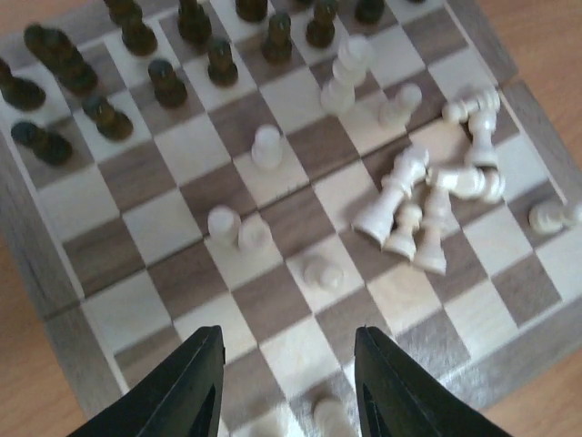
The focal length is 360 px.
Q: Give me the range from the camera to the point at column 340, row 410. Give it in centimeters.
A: 16.5 cm
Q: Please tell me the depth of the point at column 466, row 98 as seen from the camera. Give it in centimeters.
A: 19.1 cm
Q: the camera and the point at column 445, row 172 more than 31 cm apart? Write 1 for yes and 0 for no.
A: 0
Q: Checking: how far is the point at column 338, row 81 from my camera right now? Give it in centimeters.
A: 16.5 cm
